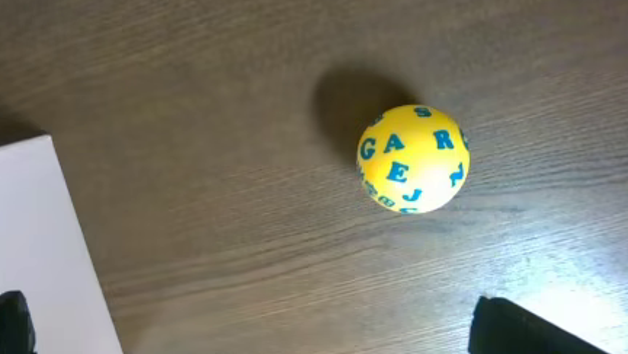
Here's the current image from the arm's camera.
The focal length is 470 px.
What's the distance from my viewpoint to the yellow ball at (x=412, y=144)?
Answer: 26.3 centimeters
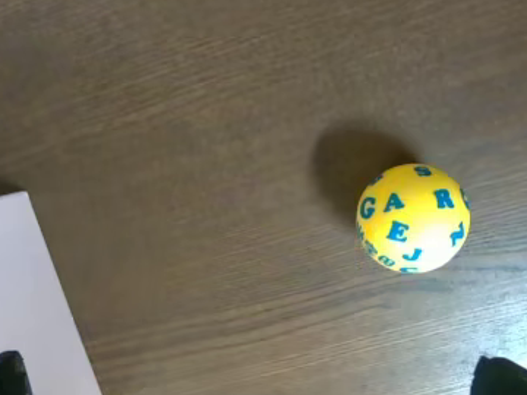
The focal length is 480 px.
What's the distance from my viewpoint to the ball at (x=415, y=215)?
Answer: 26.1 centimeters
